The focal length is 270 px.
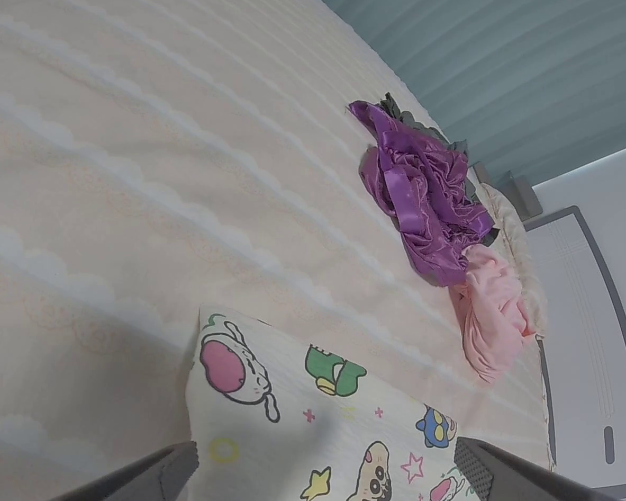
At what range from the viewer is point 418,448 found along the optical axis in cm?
16.5

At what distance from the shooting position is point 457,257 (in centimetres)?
39.5

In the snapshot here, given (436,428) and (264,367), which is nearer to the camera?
(264,367)

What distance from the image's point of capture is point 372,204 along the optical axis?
34.8 centimetres

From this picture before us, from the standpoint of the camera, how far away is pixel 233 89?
10.47 inches

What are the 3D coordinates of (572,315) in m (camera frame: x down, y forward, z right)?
(0.237, 0.947, 1.214)

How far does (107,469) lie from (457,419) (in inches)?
14.68

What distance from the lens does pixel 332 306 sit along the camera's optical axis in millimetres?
223

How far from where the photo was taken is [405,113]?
0.606m

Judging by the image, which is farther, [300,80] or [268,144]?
[300,80]

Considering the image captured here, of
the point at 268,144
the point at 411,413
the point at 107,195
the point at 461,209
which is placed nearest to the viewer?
the point at 107,195

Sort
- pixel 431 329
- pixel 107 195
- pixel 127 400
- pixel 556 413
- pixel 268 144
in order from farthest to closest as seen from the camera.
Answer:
1. pixel 556 413
2. pixel 431 329
3. pixel 268 144
4. pixel 107 195
5. pixel 127 400

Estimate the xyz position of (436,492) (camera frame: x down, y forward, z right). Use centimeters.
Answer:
(18.9, 15.2, 10.1)

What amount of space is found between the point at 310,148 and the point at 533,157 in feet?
5.978

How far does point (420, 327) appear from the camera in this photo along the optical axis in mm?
307

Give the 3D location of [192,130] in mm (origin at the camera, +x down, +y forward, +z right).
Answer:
(-99, 209, -95)

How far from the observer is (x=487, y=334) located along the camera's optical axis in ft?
1.140

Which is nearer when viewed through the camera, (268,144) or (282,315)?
(282,315)

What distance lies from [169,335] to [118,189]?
0.094 meters

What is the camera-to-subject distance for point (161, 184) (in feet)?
0.561

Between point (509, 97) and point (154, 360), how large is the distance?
1747mm

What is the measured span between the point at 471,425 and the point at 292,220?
0.368 metres

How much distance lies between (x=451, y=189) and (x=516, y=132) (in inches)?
55.63
